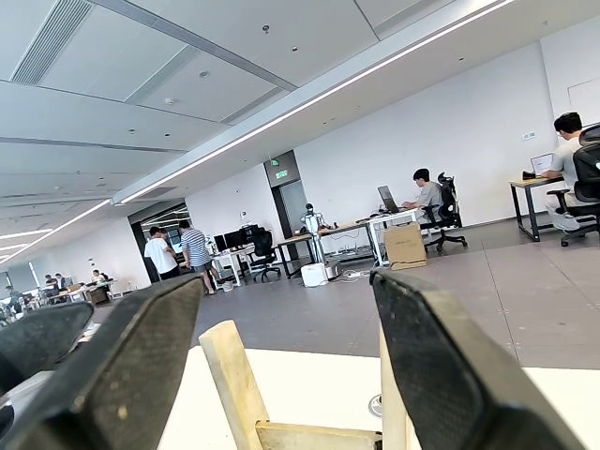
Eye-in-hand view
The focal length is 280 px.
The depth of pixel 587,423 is 0.269m.
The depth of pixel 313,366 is 0.510m.
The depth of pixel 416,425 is 0.069m.
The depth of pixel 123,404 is 0.058m.
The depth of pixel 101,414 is 0.052m.
